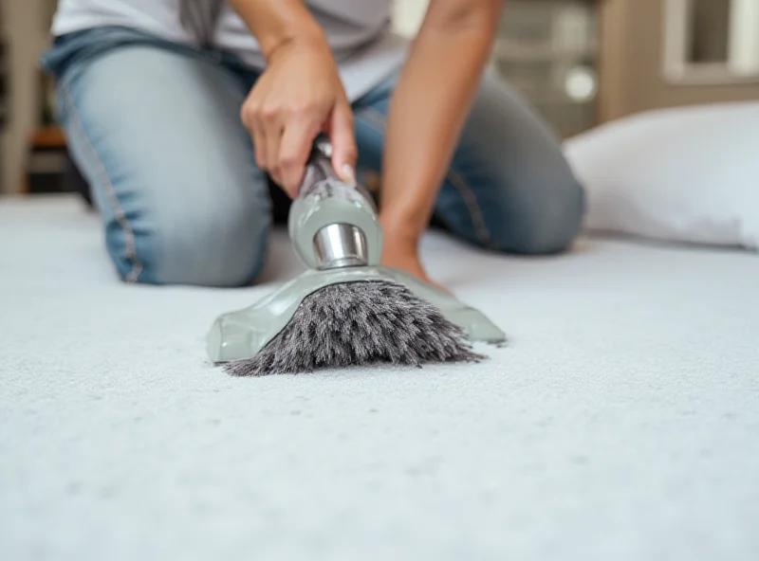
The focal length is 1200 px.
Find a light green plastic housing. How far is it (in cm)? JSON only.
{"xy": [286, 300], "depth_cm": 82.9}
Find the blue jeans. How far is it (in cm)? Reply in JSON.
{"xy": [217, 179], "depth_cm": 123.0}
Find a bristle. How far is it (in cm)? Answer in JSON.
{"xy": [360, 332], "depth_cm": 80.5}
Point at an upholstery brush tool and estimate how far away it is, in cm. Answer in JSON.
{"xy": [343, 298], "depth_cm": 79.6}
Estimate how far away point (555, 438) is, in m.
0.696
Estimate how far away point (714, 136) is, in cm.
152.8
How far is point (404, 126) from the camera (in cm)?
116.3
